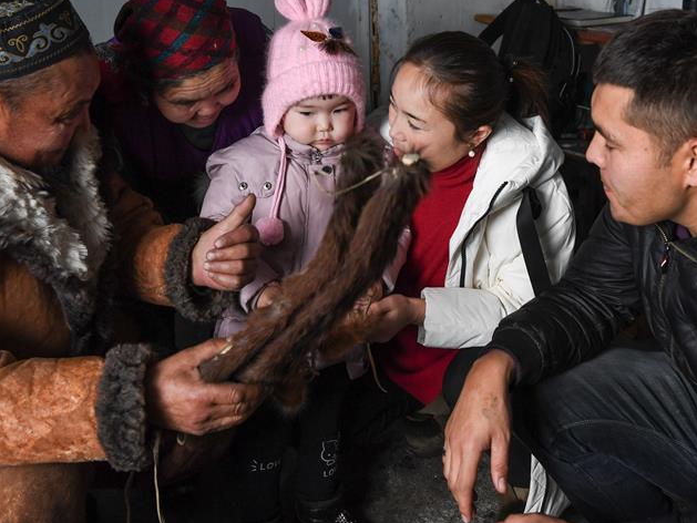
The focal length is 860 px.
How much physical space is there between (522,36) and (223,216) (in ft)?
7.70

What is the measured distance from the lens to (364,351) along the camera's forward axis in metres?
2.32

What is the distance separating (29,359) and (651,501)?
1.36 m

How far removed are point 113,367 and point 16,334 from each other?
0.34m

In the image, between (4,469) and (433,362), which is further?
(433,362)

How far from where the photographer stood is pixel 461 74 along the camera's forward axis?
200 cm

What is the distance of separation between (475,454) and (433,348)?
74 centimetres

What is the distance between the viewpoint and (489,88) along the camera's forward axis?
6.73ft

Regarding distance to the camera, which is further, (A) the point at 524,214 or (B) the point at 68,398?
(A) the point at 524,214

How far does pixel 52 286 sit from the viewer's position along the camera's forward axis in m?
1.79

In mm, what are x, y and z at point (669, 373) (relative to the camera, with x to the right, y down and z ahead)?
(734, 257, 1949)

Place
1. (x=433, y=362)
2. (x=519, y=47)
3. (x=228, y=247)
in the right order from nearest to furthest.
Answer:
(x=228, y=247) → (x=433, y=362) → (x=519, y=47)

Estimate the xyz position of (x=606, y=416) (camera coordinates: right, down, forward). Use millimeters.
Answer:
(579, 346, 1919)

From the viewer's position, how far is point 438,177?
2.19 m

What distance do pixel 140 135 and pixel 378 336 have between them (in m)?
0.83

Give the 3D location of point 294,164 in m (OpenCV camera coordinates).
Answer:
(-0.14, -0.24, 2.16)

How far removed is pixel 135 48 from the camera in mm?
2139

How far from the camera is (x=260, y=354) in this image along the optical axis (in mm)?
1549

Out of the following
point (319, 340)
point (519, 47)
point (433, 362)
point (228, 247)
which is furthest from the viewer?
point (519, 47)

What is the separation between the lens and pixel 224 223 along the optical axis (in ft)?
6.47

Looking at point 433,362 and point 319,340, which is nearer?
point 319,340

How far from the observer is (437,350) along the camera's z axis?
2392 millimetres

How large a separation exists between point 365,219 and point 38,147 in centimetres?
72
